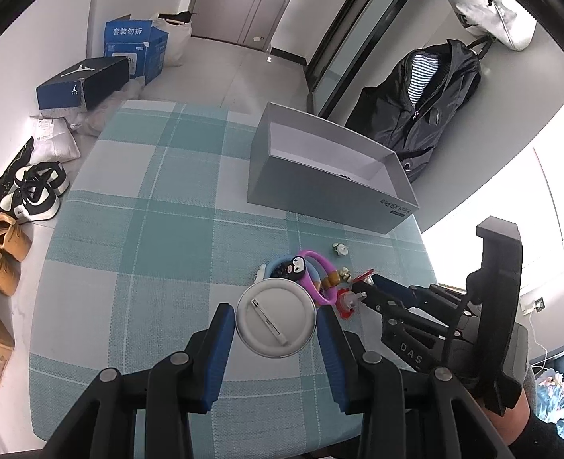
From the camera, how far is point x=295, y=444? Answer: 13.3 cm
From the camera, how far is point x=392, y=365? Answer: 6.8 cm
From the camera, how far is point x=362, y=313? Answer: 22.2 cm
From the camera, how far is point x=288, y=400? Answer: 15.3 cm
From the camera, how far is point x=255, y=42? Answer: 182.4 cm
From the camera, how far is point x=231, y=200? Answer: 23.1 cm
